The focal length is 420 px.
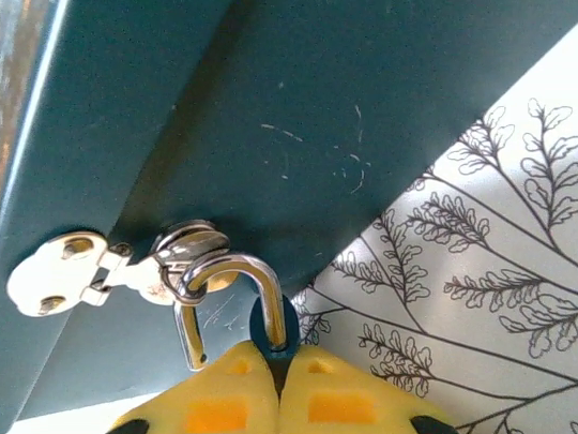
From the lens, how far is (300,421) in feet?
0.208

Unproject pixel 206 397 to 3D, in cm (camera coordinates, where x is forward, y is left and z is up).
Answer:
(7.1, 1.4, -3.1)

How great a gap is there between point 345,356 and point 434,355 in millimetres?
24

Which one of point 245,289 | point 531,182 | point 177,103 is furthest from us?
point 245,289

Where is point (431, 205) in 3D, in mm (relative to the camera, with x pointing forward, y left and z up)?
(89, -30, 3)

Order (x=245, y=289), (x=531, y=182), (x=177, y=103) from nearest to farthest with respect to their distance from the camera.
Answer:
(x=177, y=103)
(x=531, y=182)
(x=245, y=289)

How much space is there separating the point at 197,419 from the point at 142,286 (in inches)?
1.03

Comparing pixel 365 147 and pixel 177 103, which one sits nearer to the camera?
pixel 177 103

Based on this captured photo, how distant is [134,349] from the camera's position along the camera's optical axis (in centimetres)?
11.2

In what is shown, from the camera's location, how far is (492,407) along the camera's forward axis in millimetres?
77

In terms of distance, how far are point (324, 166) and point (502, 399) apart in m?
0.052

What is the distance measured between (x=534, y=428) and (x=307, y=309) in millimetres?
56

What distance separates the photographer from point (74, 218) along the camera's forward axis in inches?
2.35

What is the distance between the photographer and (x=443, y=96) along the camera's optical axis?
75 millimetres

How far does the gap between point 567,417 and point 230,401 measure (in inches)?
2.15

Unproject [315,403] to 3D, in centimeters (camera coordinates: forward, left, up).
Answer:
(7.2, -0.4, -3.2)

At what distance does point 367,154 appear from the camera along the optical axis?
0.081 metres

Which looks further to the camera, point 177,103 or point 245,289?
point 245,289

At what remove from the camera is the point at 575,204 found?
0.229ft

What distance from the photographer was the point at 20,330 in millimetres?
77

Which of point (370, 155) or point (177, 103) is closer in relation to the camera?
point (177, 103)

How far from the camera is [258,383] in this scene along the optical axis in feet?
0.245

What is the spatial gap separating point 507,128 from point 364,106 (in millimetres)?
29
